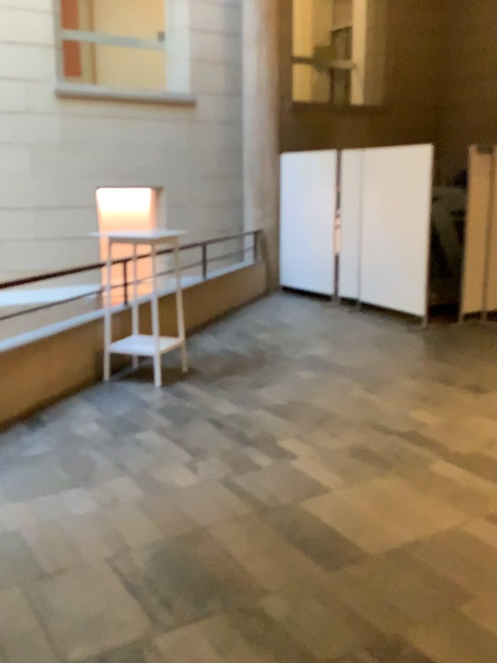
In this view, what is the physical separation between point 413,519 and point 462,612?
2.42ft

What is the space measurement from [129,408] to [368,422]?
1619 millimetres

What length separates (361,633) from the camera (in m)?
2.59

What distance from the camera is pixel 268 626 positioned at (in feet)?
8.66

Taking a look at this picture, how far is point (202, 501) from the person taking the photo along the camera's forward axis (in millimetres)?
3611

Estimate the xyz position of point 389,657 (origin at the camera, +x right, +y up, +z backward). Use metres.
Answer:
(0.48, -1.11, -2.46)

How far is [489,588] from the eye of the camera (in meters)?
2.84

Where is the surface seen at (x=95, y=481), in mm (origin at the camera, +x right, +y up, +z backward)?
(-805, -786, -3859)

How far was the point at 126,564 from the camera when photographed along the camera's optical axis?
3.05 metres

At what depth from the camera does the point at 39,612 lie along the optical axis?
2739 millimetres

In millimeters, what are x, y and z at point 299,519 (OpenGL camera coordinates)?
(242, -886, -3425)

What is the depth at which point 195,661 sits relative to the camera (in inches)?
97.1

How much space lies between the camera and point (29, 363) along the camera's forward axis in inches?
191

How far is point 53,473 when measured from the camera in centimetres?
395
